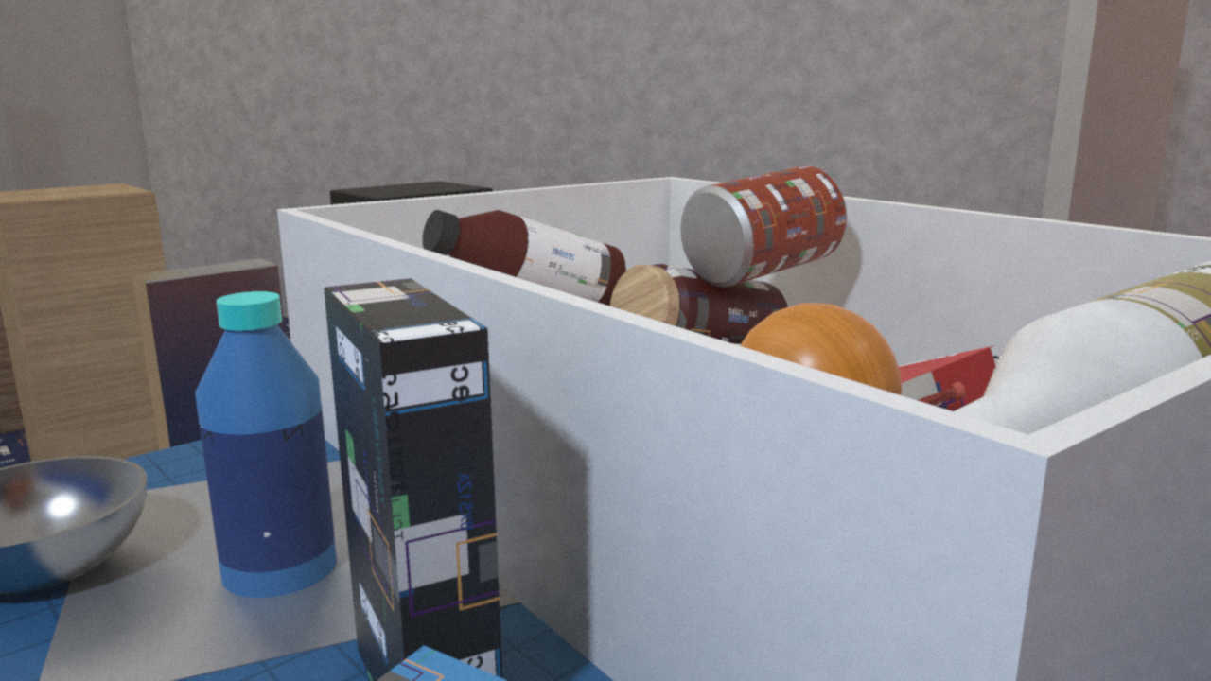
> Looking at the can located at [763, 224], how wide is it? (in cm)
7.0
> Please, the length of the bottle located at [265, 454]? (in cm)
16.0
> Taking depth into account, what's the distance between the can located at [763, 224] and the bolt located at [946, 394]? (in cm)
18.8
